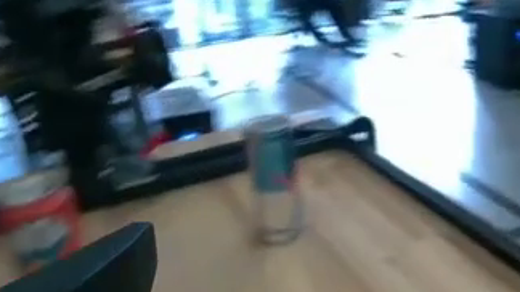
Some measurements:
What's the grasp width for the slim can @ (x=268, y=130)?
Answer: 47 mm.
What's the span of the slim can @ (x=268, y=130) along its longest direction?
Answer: 146 mm.
